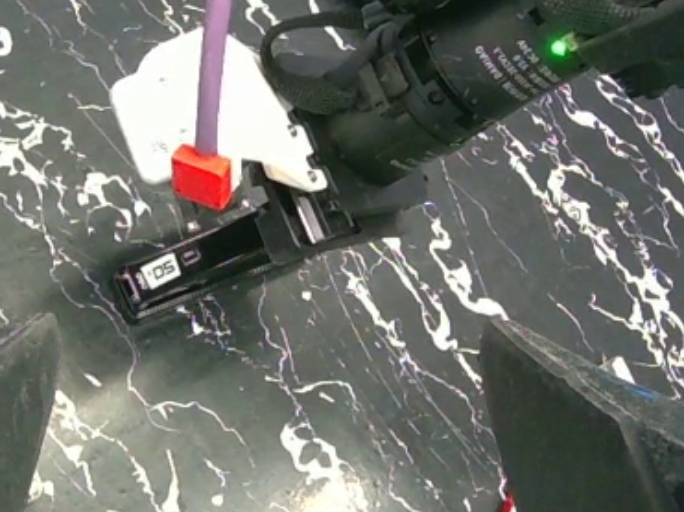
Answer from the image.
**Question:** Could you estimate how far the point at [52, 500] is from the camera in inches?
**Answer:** 14.1 in

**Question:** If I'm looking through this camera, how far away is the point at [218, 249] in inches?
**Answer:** 15.6 in

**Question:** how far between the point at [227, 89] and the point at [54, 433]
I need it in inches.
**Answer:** 8.4 in

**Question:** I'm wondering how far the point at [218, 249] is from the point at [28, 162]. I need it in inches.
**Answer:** 5.0 in

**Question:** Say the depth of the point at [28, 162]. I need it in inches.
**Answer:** 16.1 in

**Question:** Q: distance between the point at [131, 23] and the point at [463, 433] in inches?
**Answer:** 13.8 in

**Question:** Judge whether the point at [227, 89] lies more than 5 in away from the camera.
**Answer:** Yes

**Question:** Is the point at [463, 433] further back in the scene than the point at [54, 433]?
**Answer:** Yes

